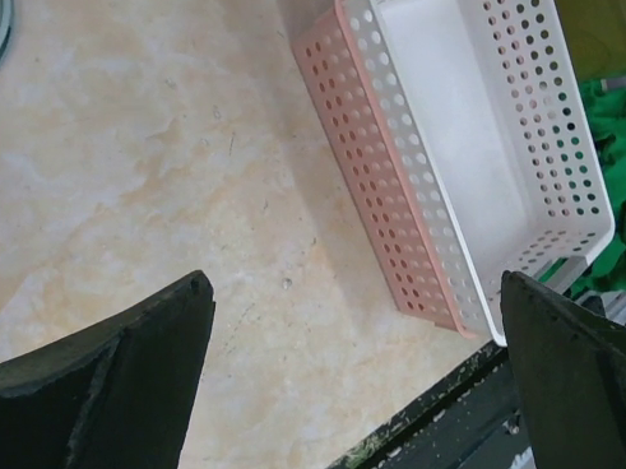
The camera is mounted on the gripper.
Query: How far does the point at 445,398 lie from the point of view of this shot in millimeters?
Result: around 508mm
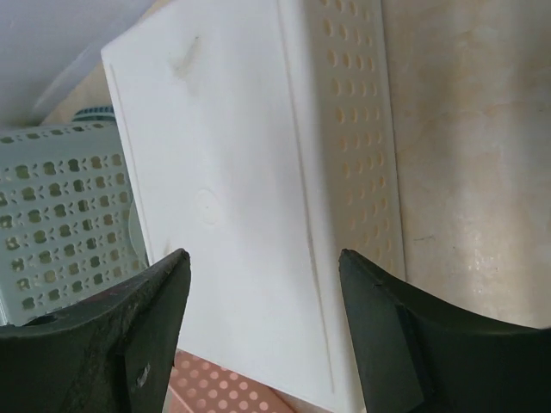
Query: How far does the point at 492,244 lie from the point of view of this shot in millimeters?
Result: around 202mm
